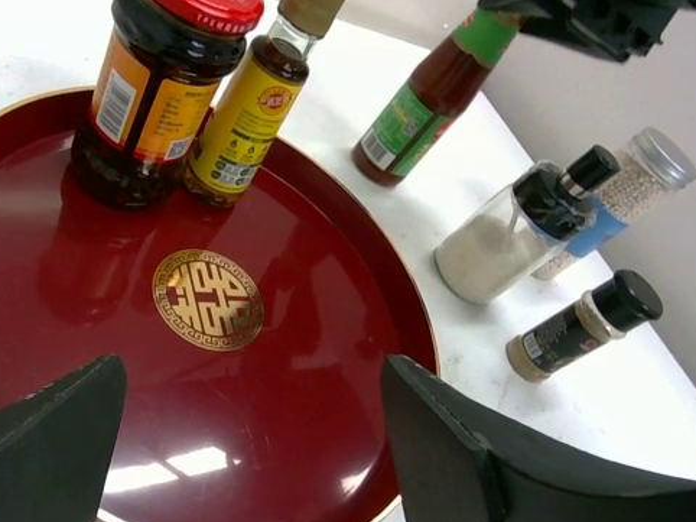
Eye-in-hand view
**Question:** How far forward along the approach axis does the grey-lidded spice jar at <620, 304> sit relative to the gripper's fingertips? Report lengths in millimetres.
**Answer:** About 160 mm, forward only.

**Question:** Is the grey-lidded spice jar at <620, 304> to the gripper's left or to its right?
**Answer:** It's right for the grey-lidded spice jar at <620, 304>.

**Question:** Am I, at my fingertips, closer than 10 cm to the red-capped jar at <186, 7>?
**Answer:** No

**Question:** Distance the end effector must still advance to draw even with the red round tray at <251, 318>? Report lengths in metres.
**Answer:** Close to 0.126 m.

